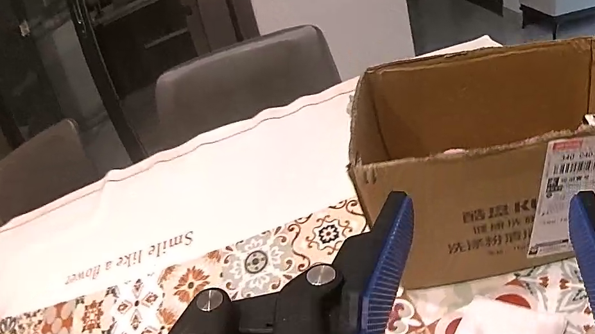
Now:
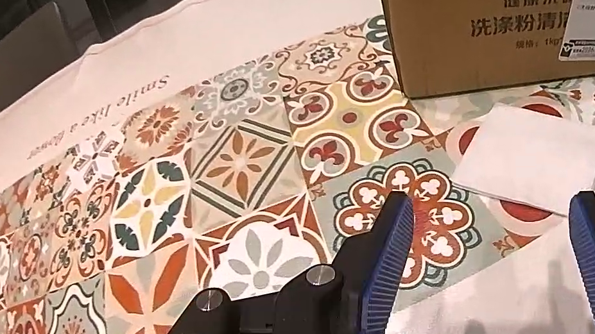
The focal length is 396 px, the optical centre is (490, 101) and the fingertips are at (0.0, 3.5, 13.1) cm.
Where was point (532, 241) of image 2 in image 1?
out of view
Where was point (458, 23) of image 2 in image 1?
[437, 247]
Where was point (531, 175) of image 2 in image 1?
out of view
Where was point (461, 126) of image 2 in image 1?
[447, 317]
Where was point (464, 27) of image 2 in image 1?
[442, 249]
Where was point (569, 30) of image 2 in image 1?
[534, 238]
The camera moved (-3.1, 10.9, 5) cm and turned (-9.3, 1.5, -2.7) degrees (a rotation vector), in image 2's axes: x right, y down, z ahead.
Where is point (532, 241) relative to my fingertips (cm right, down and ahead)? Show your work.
In image 1: out of view, so can't triangulate
Estimated depth ~ 19.7 cm
Right of the camera ~ 2.2 cm
Down from the camera ~ 7.3 cm
Offset = (right, down, depth) - fingertips = (2.2, 7.3, 19.7) - (0.0, 3.5, 13.1) = (2.2, 3.8, 6.6) cm
Between the fingers? no
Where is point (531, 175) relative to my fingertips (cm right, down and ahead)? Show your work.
In image 1: out of view, so can't triangulate
Estimated depth ~ 22.5 cm
Right of the camera = (x - centre x) * depth / focal length = (531 - 490) * 22.5 / 396 = 2.3 cm
Down from the camera = (y - centre y) * depth / focal length = (175 - 101) * 22.5 / 396 = 4.2 cm
Offset = (right, down, depth) - fingertips = (2.3, 4.2, 22.5) - (0.0, 3.5, 13.1) = (2.3, 0.7, 9.4) cm
Between the fingers? no
